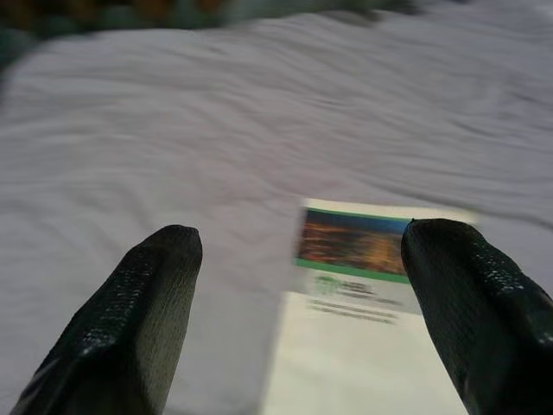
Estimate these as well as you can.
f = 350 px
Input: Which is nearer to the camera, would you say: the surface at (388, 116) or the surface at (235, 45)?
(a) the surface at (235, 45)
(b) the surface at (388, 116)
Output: b
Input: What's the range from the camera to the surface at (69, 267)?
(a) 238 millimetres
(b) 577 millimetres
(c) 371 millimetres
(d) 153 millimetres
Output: c
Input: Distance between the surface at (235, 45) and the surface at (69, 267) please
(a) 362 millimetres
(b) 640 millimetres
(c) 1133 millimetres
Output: b
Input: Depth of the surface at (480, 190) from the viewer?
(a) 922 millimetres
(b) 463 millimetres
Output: b
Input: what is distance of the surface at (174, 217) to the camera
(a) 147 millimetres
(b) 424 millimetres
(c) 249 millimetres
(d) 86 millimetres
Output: b
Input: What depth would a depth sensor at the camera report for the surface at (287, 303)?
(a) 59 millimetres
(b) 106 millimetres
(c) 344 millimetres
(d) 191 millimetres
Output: c
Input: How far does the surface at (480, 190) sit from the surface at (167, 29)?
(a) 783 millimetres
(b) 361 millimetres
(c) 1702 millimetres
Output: a
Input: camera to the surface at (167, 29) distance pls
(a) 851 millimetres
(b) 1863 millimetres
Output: a
